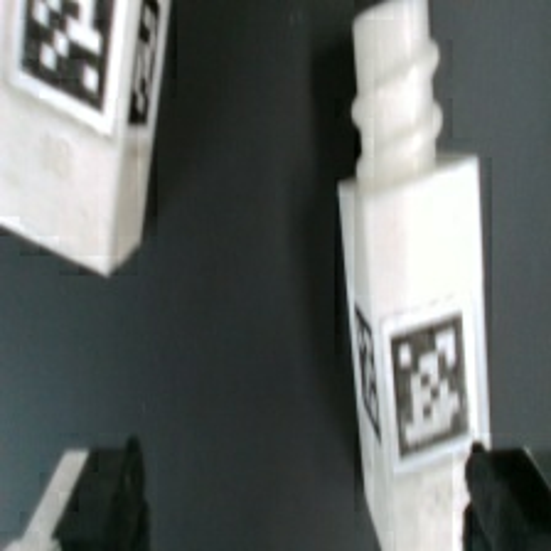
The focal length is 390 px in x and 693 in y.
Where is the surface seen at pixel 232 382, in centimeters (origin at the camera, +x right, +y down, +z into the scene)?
(-1.6, 2.2, 13.3)

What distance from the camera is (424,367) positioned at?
105mm

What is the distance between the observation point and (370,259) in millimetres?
101

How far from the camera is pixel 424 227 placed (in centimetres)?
10.0

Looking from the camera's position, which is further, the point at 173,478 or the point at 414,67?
the point at 173,478

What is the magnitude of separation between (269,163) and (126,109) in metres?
0.046

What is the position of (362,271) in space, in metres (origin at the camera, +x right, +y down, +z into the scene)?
(0.023, 0.000, 0.107)

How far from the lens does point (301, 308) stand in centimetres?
13.2

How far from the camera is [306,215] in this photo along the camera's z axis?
12.9 cm

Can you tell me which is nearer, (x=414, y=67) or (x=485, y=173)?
(x=414, y=67)

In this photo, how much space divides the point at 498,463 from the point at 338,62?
0.079 metres

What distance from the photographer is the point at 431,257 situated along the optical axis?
0.101m

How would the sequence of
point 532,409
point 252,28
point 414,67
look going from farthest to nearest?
point 532,409 → point 252,28 → point 414,67

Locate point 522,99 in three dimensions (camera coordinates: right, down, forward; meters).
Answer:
(0.080, -0.032, 0.129)

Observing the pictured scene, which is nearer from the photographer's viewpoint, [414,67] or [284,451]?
[414,67]

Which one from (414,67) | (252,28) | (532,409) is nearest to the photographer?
(414,67)

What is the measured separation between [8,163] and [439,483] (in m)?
0.120

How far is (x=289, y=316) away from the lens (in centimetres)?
13.2

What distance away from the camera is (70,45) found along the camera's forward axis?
0.091m

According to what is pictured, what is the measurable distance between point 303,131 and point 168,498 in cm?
8.5

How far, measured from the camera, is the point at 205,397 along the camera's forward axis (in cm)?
13.3

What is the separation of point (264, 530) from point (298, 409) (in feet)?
0.092

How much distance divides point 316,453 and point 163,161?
0.076m
